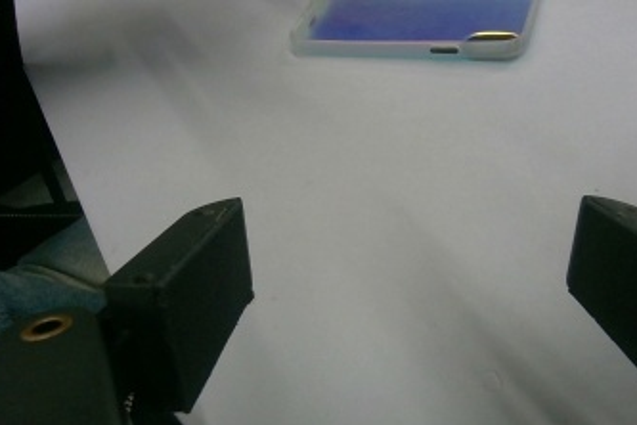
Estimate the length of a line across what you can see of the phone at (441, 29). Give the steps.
True size ≈ 15.2 cm
Opposite edges: (295, 29), (528, 29)
Apparent size = 528 − 295 = 233 px
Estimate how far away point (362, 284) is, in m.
0.17
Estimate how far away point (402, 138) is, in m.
0.21
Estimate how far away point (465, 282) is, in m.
0.16
